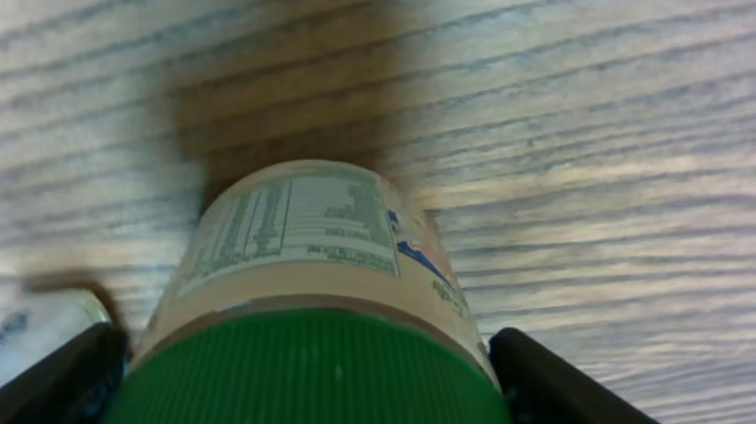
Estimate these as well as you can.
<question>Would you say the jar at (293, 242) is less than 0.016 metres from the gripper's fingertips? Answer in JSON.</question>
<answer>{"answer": false}</answer>
